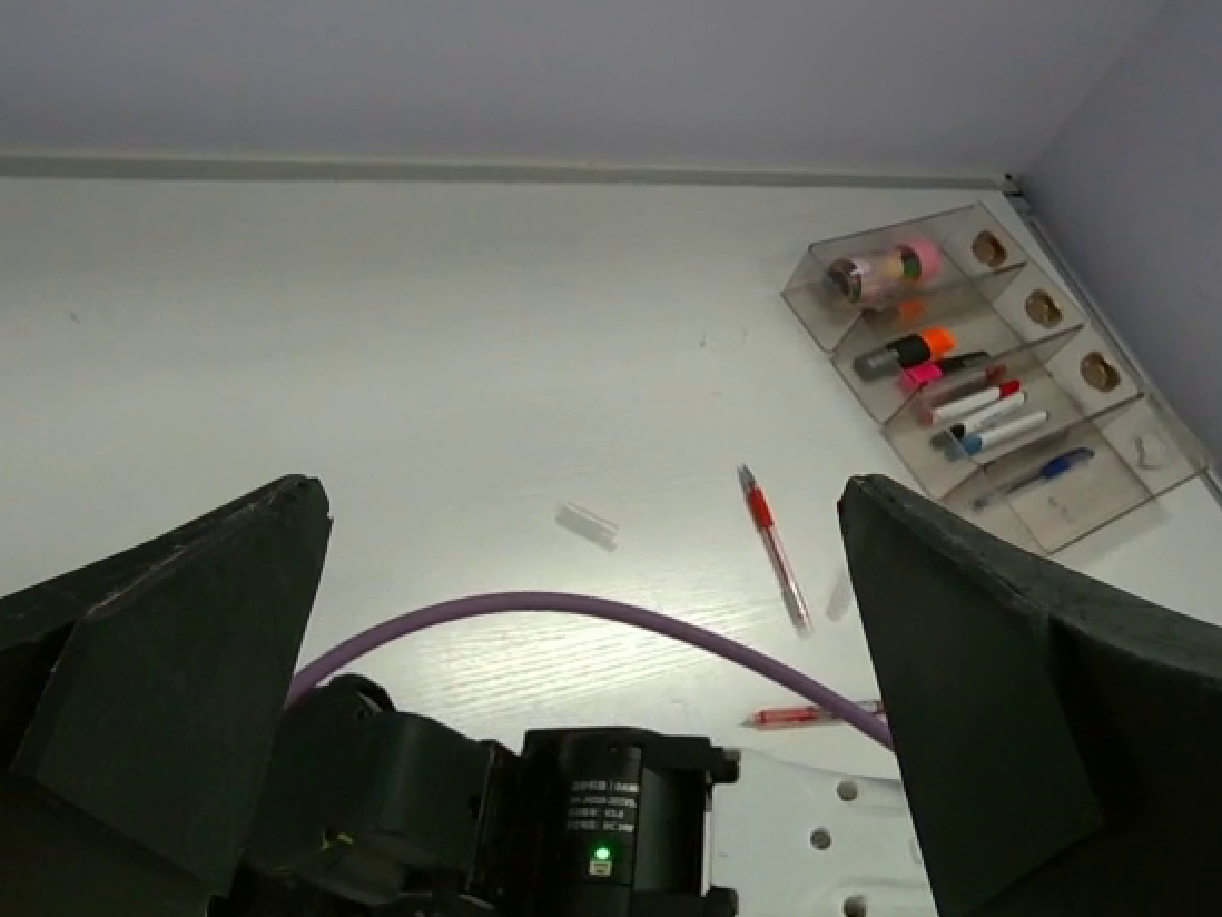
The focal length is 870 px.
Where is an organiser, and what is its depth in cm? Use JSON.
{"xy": [904, 299], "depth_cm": 79.3}
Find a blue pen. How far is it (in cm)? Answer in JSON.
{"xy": [1071, 459], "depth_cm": 75.9}
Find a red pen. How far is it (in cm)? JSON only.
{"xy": [755, 499], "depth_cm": 64.3}
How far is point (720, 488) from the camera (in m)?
0.646
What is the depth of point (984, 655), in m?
0.095
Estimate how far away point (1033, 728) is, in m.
0.084
